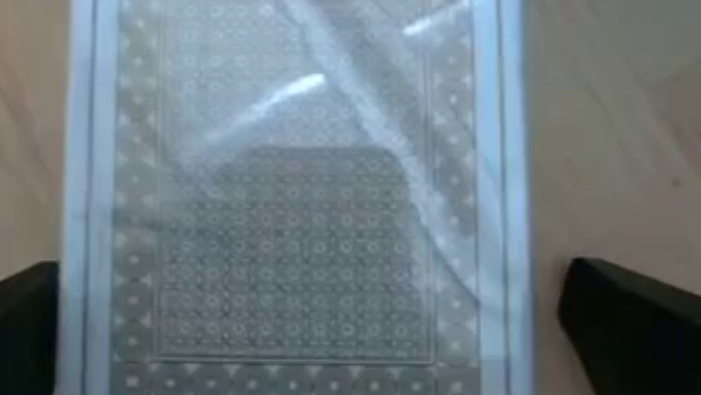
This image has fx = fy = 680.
finger alignment to the white printed packet at x=290, y=154 (cm): left: 0.5; up: 2.3
